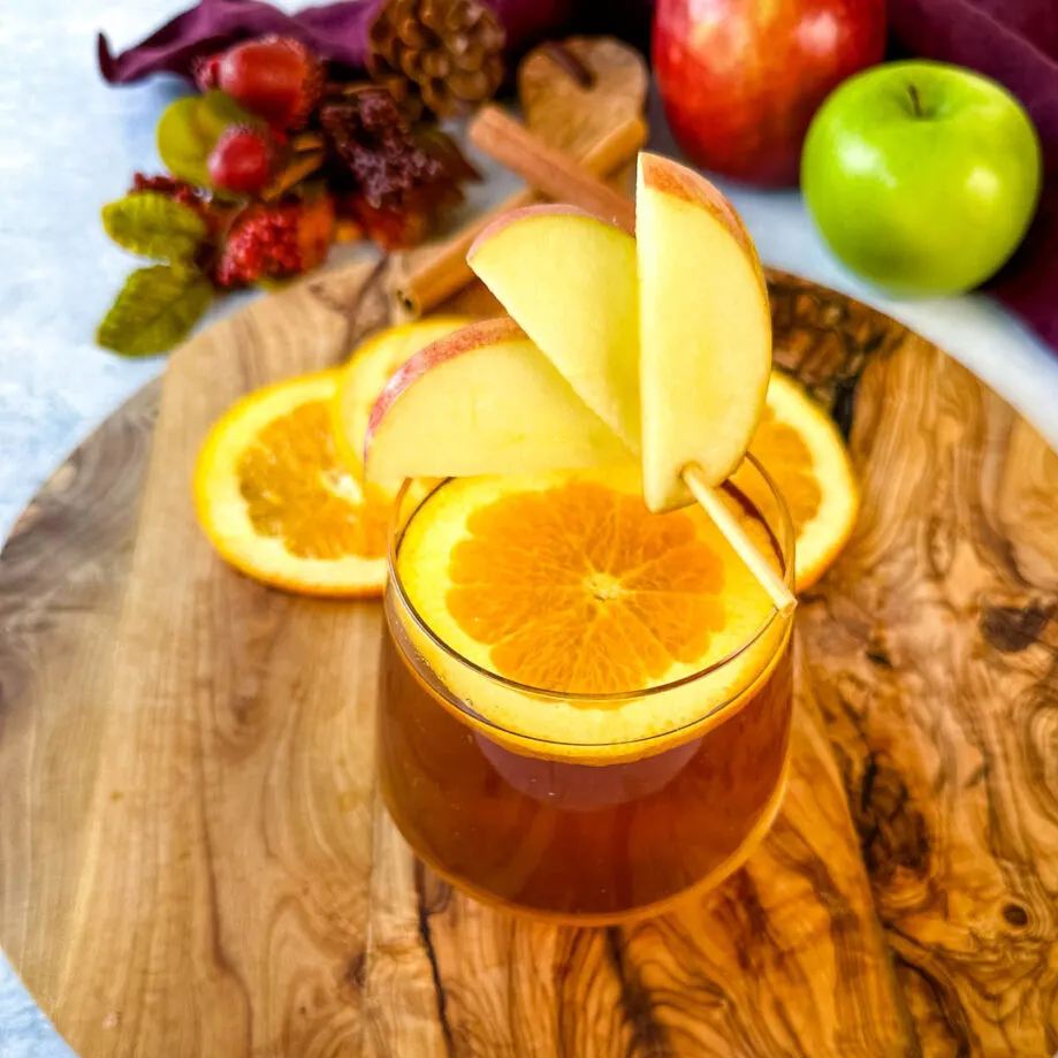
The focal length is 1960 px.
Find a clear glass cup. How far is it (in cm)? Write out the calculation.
Location: (575, 788)
Endpoints: (383, 794), (790, 728)
Size in the image = sqrt((790 - 383)^2 + (794 - 728)^2) = 412 px
Physical size: about 8.4 cm
Distance from the camera = focal length * physical size / size in the image = 1960 * 8.4 / 412 = 40.0 cm
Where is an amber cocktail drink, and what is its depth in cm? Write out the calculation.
Location: (581, 692)
Endpoints: (556, 473), (609, 919)
Size in the image = sqrt((609 - 556)^2 + (919 - 473)^2) = 449 px
Physical size: about 9.1 cm
Distance from the camera = focal length * physical size / size in the image = 1960 * 9.1 / 449 = 39.7 cm
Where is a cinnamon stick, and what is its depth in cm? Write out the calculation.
Location: (457, 245)
Endpoints: (401, 302), (644, 123)
Size in the image = sqrt((644 - 401)^2 + (302 - 123)^2) = 302 px
Physical size: about 9.0 cm
Distance from the camera = focal length * physical size / size in the image = 1960 * 9.0 / 302 = 58.4 cm
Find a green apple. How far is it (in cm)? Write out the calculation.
Location: (921, 175)
Endpoints: (811, 128), (1029, 222)
Size in the image = sqrt((1029 - 811)^2 + (222 - 128)^2) = 237 px
Physical size: about 7.4 cm
Distance from the camera = focal length * physical size / size in the image = 1960 * 7.4 / 237 = 61.2 cm
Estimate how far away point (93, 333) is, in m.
0.626
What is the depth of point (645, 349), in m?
0.363
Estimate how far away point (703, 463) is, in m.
0.376
